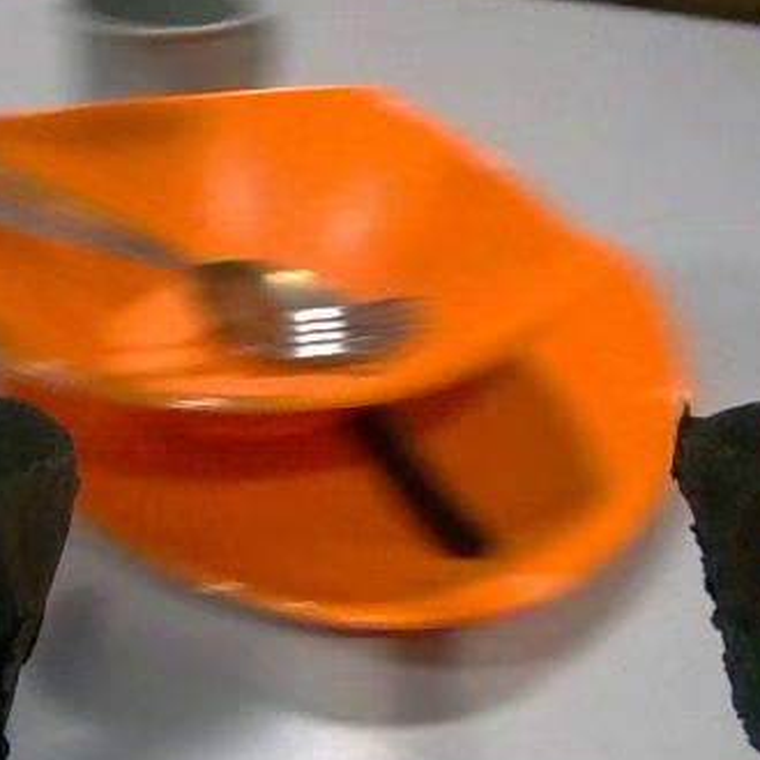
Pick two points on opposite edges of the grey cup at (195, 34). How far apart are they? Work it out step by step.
Physical span ≈ 7.9 cm
Edge pixels: (70, 43), (274, 29)
Span in pixels = √((274 − 70)² + (43 − 29)²) = 204 px
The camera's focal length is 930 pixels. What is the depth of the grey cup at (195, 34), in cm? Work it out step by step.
Distance from the camera = focal length × physical span / span in pixels = 930 × 7.9 / 204 = 36.0 cm
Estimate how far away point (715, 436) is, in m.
0.087
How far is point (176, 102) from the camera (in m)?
0.320
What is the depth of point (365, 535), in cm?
23.9
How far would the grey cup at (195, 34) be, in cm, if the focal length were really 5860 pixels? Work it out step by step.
Distance from the camera = focal length × physical span / span in pixels = 5860 × 7.9 / 204 = 226.9 cm
